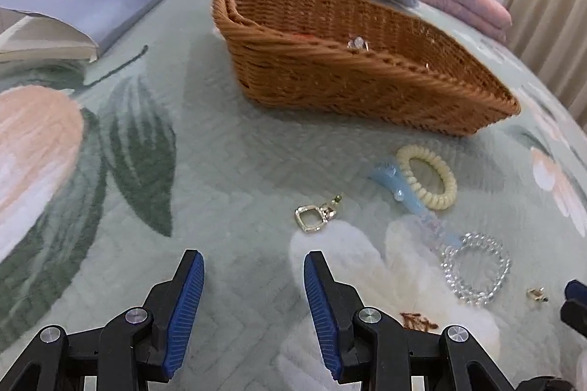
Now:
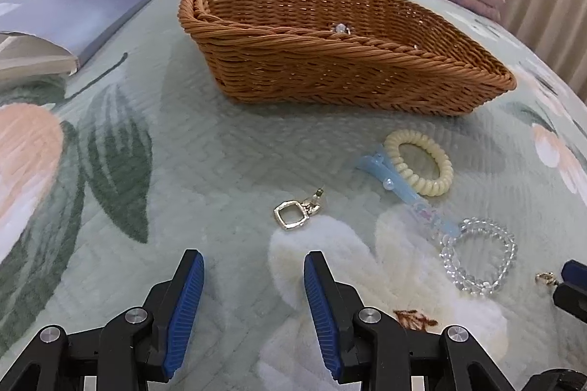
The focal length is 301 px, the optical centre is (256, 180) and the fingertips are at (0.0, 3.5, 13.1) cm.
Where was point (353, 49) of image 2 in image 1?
[379, 67]
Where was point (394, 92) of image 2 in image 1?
[407, 108]
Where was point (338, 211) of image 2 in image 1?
[351, 218]
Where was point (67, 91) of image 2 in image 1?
[87, 78]
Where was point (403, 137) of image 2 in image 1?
[413, 152]
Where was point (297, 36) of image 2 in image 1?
[329, 49]
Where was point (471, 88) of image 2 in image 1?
[478, 111]
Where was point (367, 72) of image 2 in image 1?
[385, 88]
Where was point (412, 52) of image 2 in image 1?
[429, 74]
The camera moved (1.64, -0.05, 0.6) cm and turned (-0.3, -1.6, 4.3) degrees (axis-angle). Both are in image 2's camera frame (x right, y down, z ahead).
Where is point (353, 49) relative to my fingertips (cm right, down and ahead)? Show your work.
In image 1: (379, 67)
Lens distortion: too large to triangulate
Depth ≈ 14.5 cm
Right of the camera ≈ 5.2 cm
Down from the camera ≈ -7.0 cm
From the fingertips = (right, down, depth) - fingertips = (5.2, -7.0, 14.5) - (0.0, 3.5, 13.1) = (5.2, -10.5, 1.4) cm
Is that point where the fingertips would close? no
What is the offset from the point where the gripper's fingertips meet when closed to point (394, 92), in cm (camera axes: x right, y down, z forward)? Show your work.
In image 1: (407, 108)
Lens distortion: too large to triangulate
Depth ≈ 20.3 cm
Right of the camera ≈ 10.4 cm
Down from the camera ≈ -6.7 cm
From the fingertips = (right, down, depth) - fingertips = (10.4, -6.7, 20.3) - (0.0, 3.5, 13.1) = (10.4, -10.2, 7.2) cm
Is that point where the fingertips would close? no
